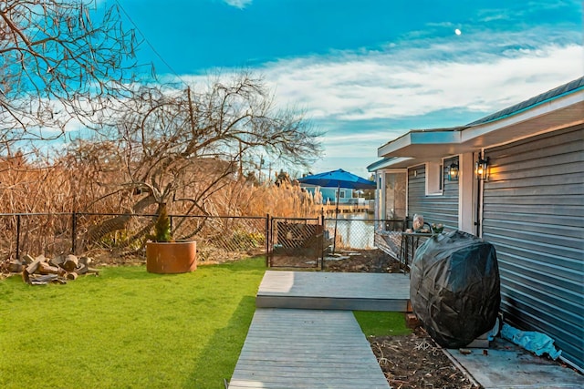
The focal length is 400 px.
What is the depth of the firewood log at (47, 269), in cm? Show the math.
Endpoints: (36, 269), (58, 270)
Physical span ≈ 35.6 cm
Span in the image = √((58 − 36)² + (270 − 269)²) = 22 px
Distance = focal length × physical span ÷ span in the image = 400 × 35.6 ÷ 22 = 647.3 cm
